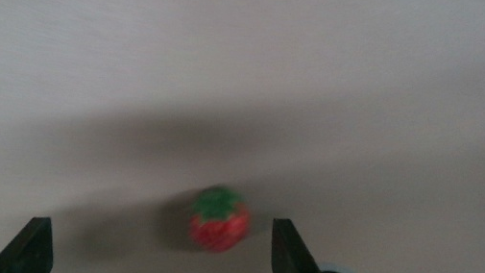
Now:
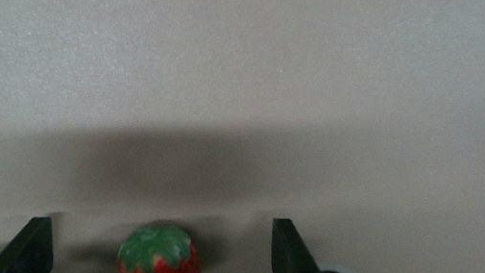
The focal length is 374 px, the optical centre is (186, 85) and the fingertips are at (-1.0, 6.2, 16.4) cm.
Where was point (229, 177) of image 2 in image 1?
[240, 153]
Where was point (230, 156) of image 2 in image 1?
[237, 132]
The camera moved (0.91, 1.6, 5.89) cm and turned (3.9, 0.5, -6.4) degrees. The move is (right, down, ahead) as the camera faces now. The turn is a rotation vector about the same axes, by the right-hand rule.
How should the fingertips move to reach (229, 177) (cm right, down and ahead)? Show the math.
Same point in image 1: (240, 153)
Lens distortion: small
Without the rotation = (240, 153) rotated by (-3.9, -0.5, 6.4) degrees = (228, 185)
Parallax in y = 185 - 177 = 8 px, too small to triangulate
Depth by eye ≈ 16.2 cm
Right of the camera = (x - centre x) * depth / focal length = (229 - 186) * 16.2 / 374 = 1.9 cm
Down from the camera = (y - centre y) * depth / focal length = (177 - 85) * 16.2 / 374 = 4.0 cm
Offset = (right, down, depth) - fingertips = (1.9, 4.0, 16.2) - (-1.0, 6.2, 16.4) = (2.9, -2.2, -0.2) cm
Is that point where the fingertips would close? no
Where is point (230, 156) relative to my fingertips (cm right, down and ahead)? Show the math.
Same point in image 1: (237, 132)
Lens distortion: small
Without the rotation = (237, 132) rotated by (-3.9, -0.5, 6.4) degrees = (227, 163)
Parallax in y = 163 - 156 = 7 px, too small to triangulate
Depth by eye ≈ 16.2 cm
Right of the camera = (x - centre x) * depth / focal length = (230 - 186) * 16.2 / 374 = 1.9 cm
Down from the camera = (y - centre y) * depth / focal length = (156 - 85) * 16.2 / 374 = 3.1 cm
Offset = (right, down, depth) - fingertips = (1.9, 3.1, 16.2) - (-1.0, 6.2, 16.4) = (2.9, -3.1, -0.2) cm
Is that point where the fingertips would close? no
